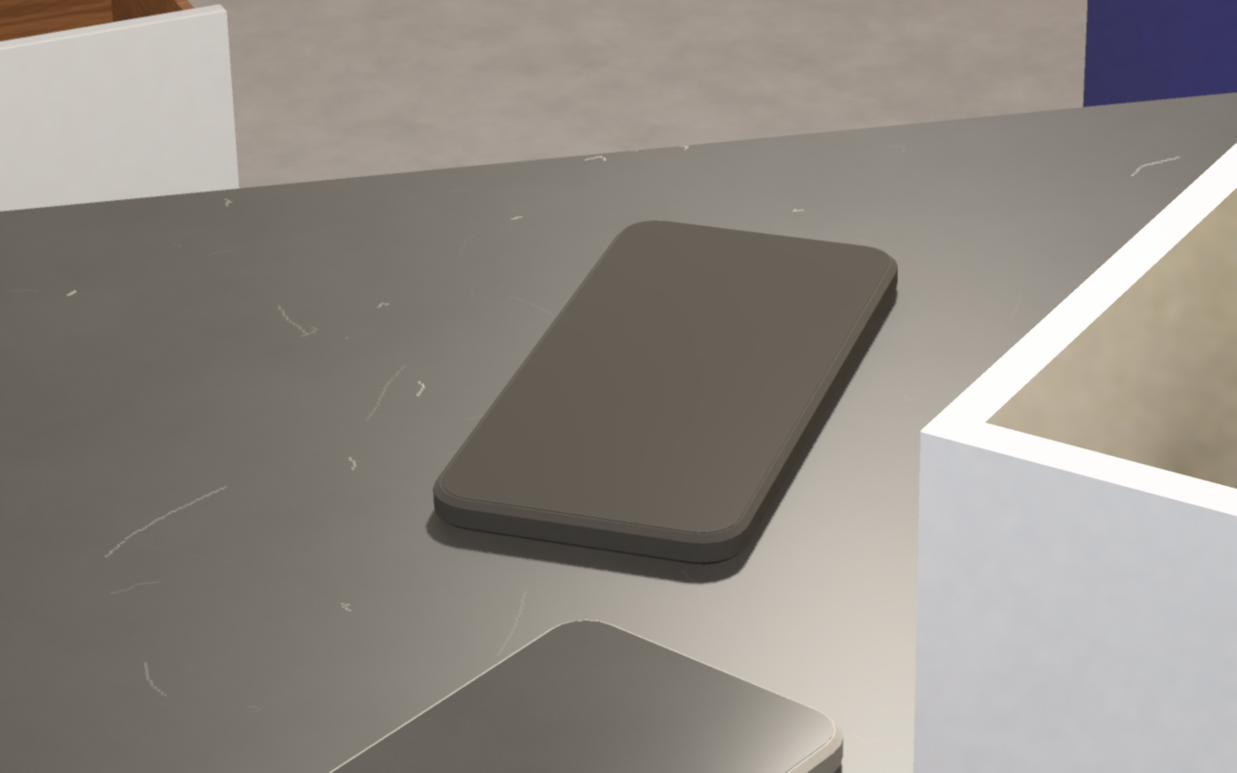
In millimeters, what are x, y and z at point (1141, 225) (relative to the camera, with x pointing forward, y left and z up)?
(1039, -140, 43)

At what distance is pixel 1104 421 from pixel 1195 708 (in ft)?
0.220

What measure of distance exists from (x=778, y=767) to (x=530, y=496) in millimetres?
126

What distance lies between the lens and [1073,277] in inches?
39.87

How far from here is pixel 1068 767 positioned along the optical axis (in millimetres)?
602

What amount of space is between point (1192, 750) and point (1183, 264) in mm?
98

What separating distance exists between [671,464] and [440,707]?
115 millimetres

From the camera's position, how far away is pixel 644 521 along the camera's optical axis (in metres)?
0.889

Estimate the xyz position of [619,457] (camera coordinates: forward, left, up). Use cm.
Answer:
(91.6, 0.0, -1.7)

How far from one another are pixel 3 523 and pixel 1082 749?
379mm

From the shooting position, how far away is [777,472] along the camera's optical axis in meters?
0.911

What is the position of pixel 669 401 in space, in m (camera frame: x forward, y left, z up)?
(0.940, -0.012, -0.004)

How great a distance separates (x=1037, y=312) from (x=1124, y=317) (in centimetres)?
36.4

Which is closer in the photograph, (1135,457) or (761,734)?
(1135,457)

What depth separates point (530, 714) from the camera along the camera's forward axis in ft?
2.685

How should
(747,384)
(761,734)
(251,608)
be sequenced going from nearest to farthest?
(761,734) → (251,608) → (747,384)

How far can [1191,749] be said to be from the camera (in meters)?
0.588

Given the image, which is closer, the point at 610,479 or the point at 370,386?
the point at 610,479

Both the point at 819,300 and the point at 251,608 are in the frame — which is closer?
the point at 251,608

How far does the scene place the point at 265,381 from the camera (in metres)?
0.970

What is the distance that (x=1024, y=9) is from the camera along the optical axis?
3.289m

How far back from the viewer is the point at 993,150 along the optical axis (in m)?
1.083

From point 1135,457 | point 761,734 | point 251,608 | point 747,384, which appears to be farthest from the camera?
point 747,384
